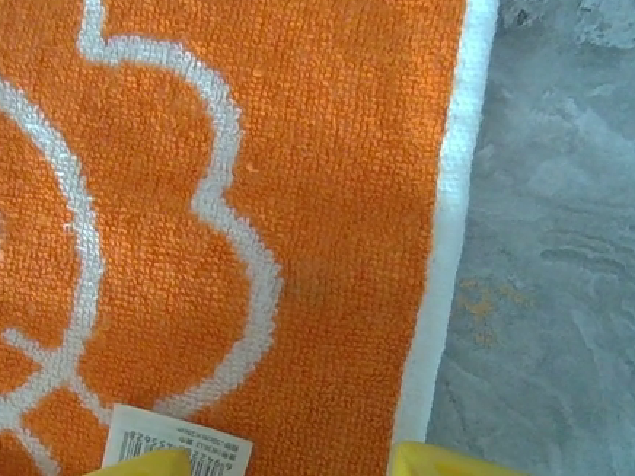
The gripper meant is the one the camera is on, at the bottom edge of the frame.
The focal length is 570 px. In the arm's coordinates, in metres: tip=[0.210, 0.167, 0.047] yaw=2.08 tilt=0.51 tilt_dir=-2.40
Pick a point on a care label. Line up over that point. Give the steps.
Care label: pixel (211, 462)
Where the gripper would land: (308, 431)
Error right in the image ≈ -0.021 m
Error up in the image ≈ -0.007 m
Image right, in the arm's axes = (cos(yaw), sin(yaw)) = (cos(2.08), sin(2.08)) = (-0.487, 0.873)
Image up, in the arm's axes = (-sin(yaw), cos(yaw)) = (-0.873, -0.487)
Move = error right * image right + error up * image up = -0.021 * (-0.487, 0.873) + (-0.007) * (-0.873, -0.487) = (0.016, -0.015) m
Goal = tip + move = (0.210, 0.167) + (0.016, -0.015) = (0.226, 0.152) m
Length of the move = sqrt(0.016^2 + (-0.015)^2) = 0.022 m
Already lined up (within 0.02 m)? 0.022 >= 0.02, so no
